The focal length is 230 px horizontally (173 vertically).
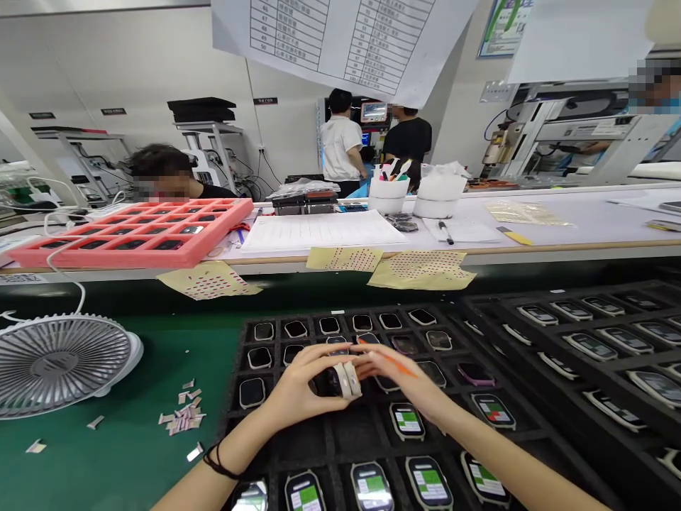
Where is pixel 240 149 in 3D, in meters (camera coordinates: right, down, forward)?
(-1.243, -1.743, 2.676)

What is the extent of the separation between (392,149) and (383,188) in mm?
1713

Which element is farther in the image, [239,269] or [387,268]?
[387,268]

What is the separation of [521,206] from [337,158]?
1.68m

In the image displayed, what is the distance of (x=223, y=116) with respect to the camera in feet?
6.06

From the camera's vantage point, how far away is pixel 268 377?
365mm

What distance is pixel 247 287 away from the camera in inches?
17.03

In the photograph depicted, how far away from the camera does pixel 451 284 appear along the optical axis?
1.528ft

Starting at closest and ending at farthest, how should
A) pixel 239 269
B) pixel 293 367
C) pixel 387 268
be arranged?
pixel 293 367 → pixel 239 269 → pixel 387 268

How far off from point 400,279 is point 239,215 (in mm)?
402

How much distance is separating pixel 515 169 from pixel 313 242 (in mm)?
1529

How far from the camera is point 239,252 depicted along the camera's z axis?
38.1 centimetres

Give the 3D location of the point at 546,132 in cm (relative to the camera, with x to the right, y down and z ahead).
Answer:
(90.3, -72.3, 114.6)

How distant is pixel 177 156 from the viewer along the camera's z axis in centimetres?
84.8

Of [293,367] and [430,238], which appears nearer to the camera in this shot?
[293,367]

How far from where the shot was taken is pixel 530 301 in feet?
1.62

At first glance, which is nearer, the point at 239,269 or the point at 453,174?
the point at 239,269

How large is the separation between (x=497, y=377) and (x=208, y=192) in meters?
1.36

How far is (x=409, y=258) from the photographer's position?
41.1 cm

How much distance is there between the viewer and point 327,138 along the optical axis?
6.275 ft

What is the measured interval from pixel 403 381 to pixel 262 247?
1.067 feet

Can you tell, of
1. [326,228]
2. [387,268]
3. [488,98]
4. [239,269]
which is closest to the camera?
[239,269]

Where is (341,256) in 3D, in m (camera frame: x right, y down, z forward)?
(0.000, 0.001, 0.380)
